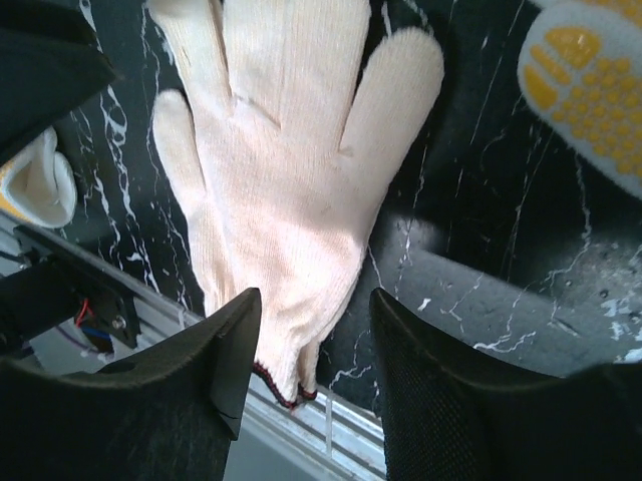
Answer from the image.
1. Find the distance between the spot at <141, 120> and the camera. No need to be exact.
~24 centimetres
2. How distant is the spot at <35, 283> from the spot at <105, 30>? No need to be exact.
~25 centimetres
3. Please give distance of the spot at <141, 120> from the spot at <414, 229>. No need to be exact.
~18 centimetres
4. What's the range from the camera to the spot at <93, 100>? No need to be exact.
~26 centimetres
5. What's the as-the-crow-flies distance from the spot at <68, 430> to the spot at <93, 100>? No need to be exact.
~27 centimetres
